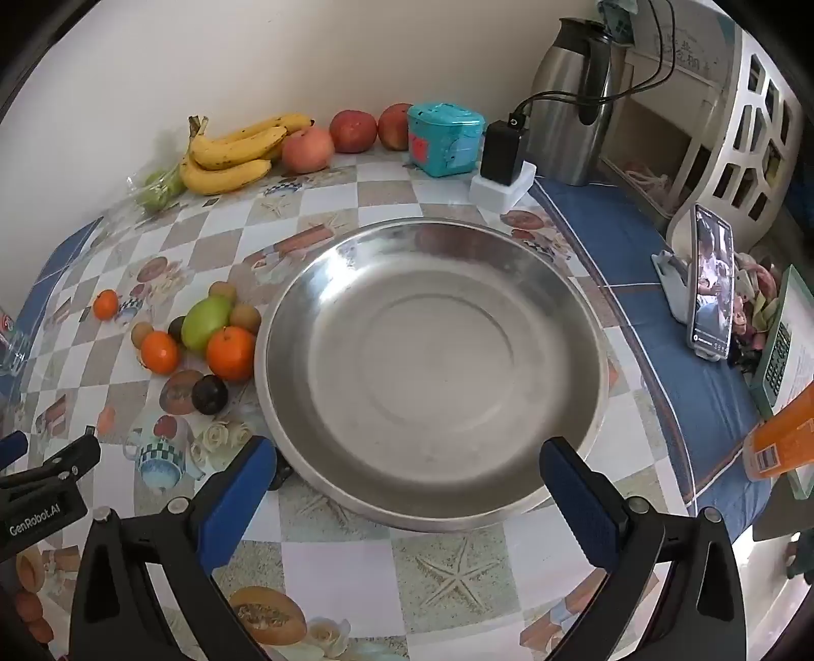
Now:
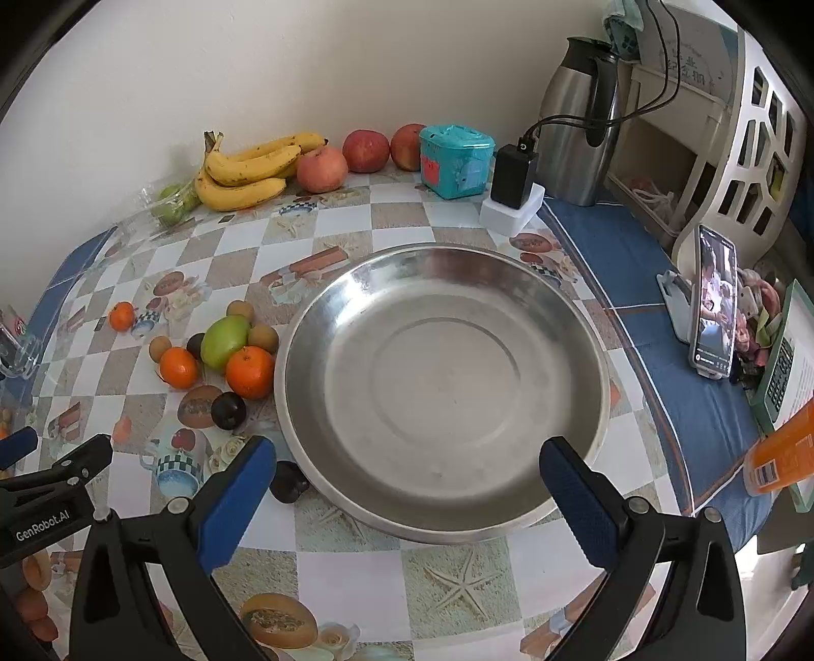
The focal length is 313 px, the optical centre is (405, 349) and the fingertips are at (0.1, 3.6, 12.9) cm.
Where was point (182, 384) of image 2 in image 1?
[164, 369]
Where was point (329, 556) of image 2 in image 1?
[316, 547]
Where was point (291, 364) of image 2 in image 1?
[273, 344]
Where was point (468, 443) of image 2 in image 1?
[461, 425]
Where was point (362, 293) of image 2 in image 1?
[348, 269]
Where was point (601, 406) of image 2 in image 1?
[599, 387]
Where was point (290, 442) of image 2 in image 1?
[272, 426]
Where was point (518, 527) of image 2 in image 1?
[515, 513]
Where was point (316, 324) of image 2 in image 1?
[299, 301]
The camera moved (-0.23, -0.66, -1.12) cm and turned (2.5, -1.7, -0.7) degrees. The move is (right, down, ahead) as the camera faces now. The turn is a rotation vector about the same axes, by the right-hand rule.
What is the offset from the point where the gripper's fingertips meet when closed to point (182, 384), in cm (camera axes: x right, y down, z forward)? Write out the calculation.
Same point in image 1: (164, 369)
Lens distortion: too large to triangulate
Estimated depth ≈ 20.9 cm
Right of the camera ≈ -18.3 cm
Down from the camera ≈ 2.8 cm
From the fingertips = (right, down, depth) − fingertips = (-18.3, 2.8, 20.9) − (0.1, 3.6, 12.9) = (-18.4, -0.8, 8.0) cm
Between the fingers? no
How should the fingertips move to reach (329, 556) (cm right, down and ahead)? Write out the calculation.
Same point in image 1: (316, 547)
Lens distortion: too large to triangulate
Estimated depth ≈ 15.9 cm
Right of the camera ≈ -4.7 cm
Down from the camera ≈ 12.8 cm
From the fingertips = (right, down, depth) − fingertips = (-4.7, 12.8, 15.9) − (0.1, 3.6, 12.9) = (-4.8, 9.2, 3.0) cm
Between the fingers? no
